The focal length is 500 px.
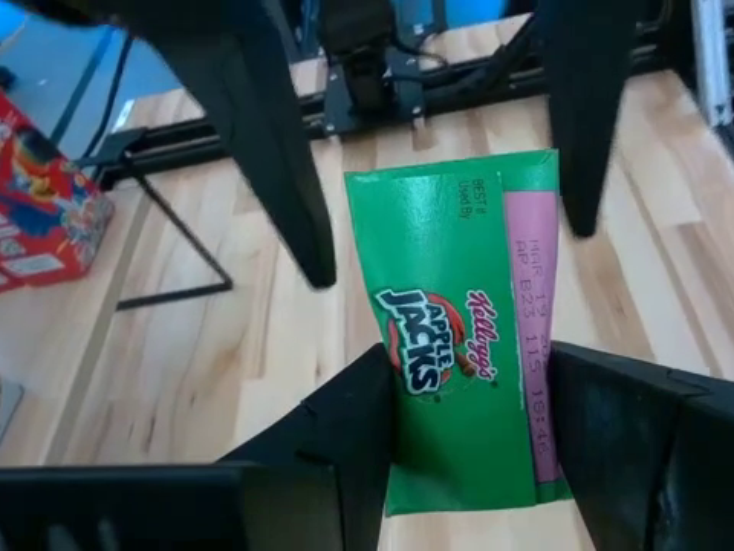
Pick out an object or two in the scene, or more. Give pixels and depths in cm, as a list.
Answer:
- green box (465, 345): 9.4 cm

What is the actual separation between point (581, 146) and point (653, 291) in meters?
0.365

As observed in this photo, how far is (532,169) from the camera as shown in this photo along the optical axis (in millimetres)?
95

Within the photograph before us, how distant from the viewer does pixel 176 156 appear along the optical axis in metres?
0.675

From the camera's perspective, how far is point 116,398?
0.487 m

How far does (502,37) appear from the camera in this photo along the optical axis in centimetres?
69.2

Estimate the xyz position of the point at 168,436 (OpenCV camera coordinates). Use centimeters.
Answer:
(-17.1, 14.1, 44.9)

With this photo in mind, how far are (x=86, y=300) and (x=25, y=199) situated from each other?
7.2 centimetres

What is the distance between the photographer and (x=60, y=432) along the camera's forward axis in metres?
0.299

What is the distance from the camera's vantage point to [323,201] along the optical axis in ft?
0.379

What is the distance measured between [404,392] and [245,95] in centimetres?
6.7

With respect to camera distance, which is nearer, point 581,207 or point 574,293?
point 581,207

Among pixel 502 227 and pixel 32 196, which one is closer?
pixel 502 227

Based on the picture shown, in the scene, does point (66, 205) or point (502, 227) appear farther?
point (66, 205)

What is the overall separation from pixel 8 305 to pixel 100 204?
0.091 meters

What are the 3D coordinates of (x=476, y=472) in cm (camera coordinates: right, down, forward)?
(2.1, 3.8, 9.3)

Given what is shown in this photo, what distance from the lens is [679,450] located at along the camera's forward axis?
0.053 meters

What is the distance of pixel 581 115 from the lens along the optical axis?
3.99 inches
